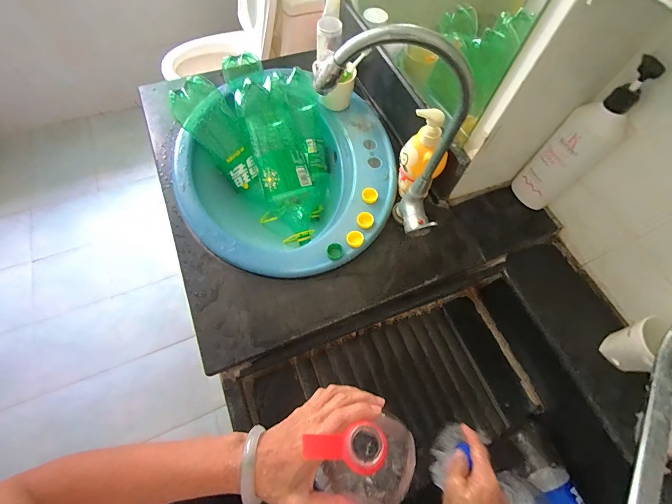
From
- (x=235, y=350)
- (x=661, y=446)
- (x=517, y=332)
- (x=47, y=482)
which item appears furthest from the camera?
(x=517, y=332)

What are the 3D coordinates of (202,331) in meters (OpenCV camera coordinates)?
(-0.221, 0.131, 0.512)

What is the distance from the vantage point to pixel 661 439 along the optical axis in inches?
13.62

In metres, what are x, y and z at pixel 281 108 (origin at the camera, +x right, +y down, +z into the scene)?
(-0.114, -0.297, 0.640)

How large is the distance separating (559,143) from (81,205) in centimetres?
196.3

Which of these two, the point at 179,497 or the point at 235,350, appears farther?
the point at 235,350

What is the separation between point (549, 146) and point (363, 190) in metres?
0.348

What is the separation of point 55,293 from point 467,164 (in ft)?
6.005

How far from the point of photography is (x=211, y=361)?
491 millimetres

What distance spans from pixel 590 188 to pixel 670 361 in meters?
0.314

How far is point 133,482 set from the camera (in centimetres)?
27.9

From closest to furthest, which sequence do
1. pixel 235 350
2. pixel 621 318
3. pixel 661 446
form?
pixel 661 446, pixel 235 350, pixel 621 318

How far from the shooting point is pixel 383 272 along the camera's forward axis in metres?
0.576

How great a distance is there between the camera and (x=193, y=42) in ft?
4.600

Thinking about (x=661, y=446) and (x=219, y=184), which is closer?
(x=661, y=446)

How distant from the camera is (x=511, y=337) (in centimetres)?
74.3

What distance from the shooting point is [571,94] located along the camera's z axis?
0.490 meters

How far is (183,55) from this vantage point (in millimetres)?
1340

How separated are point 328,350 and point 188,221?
14.45 inches

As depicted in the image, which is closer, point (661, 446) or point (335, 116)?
point (661, 446)

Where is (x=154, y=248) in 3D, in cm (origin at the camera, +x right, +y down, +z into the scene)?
(-97.1, -1.9, 165.9)

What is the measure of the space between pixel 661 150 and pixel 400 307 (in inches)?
18.21

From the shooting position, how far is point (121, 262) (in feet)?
5.208
